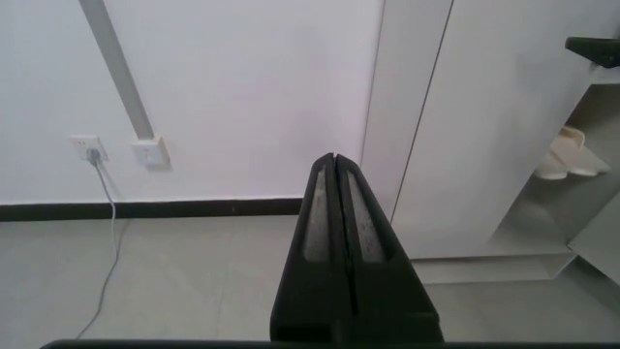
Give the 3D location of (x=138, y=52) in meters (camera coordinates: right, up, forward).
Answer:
(-0.348, 0.262, 0.652)

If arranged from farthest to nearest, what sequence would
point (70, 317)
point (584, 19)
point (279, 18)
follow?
point (70, 317) → point (279, 18) → point (584, 19)

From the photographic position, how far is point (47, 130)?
75.2 centimetres

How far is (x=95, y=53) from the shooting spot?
64.4cm

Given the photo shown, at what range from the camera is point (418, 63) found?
1.514 ft

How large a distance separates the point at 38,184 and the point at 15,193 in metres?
0.079

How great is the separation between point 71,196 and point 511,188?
3.593 ft

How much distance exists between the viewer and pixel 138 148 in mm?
769

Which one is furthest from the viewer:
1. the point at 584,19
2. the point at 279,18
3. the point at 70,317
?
the point at 70,317

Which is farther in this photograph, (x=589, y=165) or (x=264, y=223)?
(x=264, y=223)

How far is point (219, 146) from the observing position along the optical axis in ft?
2.665

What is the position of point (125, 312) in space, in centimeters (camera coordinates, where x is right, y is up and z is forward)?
(-44.0, -32.6, 76.8)

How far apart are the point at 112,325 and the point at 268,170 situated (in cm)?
53.1

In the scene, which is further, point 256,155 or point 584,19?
point 256,155

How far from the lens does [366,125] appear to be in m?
0.787

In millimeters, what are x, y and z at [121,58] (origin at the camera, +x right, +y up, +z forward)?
(-382, 250, 652)

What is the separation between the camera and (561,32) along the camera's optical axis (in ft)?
1.341

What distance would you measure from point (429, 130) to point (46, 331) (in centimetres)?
94.1

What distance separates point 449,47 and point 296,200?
607 mm

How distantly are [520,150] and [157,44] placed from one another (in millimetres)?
720

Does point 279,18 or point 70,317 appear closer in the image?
point 279,18

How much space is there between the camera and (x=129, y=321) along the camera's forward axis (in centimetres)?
75.4

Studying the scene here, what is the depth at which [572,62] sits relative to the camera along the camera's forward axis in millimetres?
437
